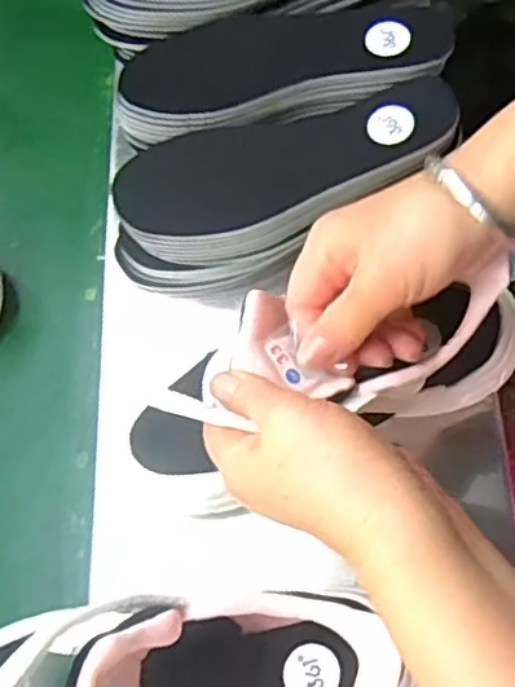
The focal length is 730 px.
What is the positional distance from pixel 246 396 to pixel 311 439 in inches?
1.78

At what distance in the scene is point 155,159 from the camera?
45.0 centimetres

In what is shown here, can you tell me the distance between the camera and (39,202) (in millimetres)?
552

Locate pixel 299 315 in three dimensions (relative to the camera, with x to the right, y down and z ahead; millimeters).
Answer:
(20, -13, 323)

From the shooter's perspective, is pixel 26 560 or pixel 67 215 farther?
pixel 67 215

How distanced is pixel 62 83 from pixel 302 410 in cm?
43.7

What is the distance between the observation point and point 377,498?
260 mm

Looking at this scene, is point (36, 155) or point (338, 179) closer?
point (338, 179)

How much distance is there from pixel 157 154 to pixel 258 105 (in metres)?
0.069

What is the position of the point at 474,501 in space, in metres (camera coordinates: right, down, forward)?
(0.156, 0.112, 0.509)

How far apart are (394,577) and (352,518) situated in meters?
0.025

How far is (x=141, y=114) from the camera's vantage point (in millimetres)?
463

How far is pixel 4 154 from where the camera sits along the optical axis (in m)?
0.579

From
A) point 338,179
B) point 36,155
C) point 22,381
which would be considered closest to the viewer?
point 338,179

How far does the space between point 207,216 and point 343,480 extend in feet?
0.703

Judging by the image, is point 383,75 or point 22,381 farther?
point 22,381

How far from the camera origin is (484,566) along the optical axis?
25.2cm

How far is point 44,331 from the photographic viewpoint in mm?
517

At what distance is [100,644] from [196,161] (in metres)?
0.278

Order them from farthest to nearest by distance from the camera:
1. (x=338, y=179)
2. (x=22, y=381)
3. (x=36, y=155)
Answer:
1. (x=36, y=155)
2. (x=22, y=381)
3. (x=338, y=179)

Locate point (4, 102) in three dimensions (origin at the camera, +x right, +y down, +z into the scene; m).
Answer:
(-0.200, -0.194, 0.616)

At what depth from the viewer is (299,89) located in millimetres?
450

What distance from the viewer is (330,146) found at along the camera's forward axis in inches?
17.17
